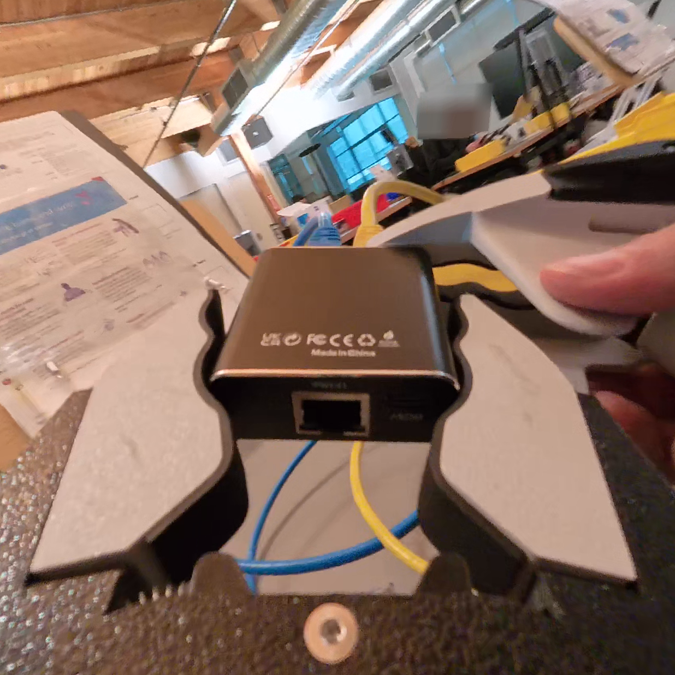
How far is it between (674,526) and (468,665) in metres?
0.040

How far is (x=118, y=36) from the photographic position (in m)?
4.070

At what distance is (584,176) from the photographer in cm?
12.6

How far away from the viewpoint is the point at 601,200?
12.6 centimetres

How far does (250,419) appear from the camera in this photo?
0.329 feet

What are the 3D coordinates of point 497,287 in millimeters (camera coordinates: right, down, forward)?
(59, -19, 161)

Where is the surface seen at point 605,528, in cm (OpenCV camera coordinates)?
(3.9, 2.7, 6.4)

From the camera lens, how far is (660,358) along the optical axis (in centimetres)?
13.3

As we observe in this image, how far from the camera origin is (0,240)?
1.541 ft

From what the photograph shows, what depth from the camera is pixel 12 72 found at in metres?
3.599

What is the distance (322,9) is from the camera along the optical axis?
412.9 cm

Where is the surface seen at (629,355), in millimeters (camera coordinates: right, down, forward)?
(97, 6, 147)

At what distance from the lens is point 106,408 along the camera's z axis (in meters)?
0.083
